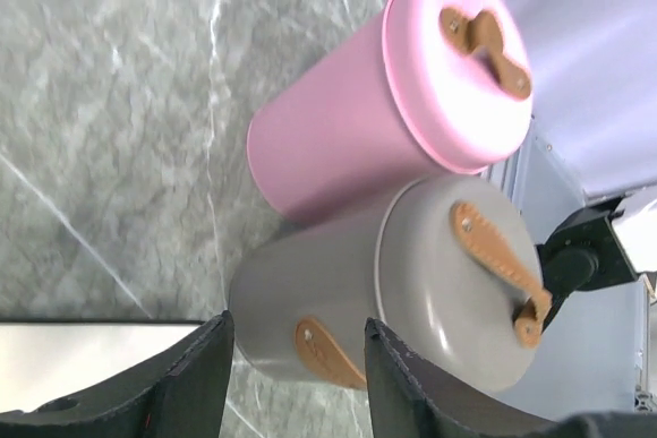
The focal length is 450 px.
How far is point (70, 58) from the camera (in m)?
0.26
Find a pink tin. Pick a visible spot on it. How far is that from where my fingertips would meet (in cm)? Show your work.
Where the fingertips would meet: pixel (298, 327), depth ≈ 14.9 cm
Pink tin: pixel (399, 108), depth ≈ 21.9 cm
Ahead = object depth - fingertip depth = 21.9 - 14.9 = 7.0 cm
Right of the fingertips ≈ 4.7 cm
Down from the fingertips ≈ -10.0 cm
Distance = √(ahead² + right² + down²) = √(7.0² + 4.7² + (-10.0)²) = 13.1 cm
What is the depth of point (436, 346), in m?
0.18
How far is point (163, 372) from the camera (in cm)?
9.4
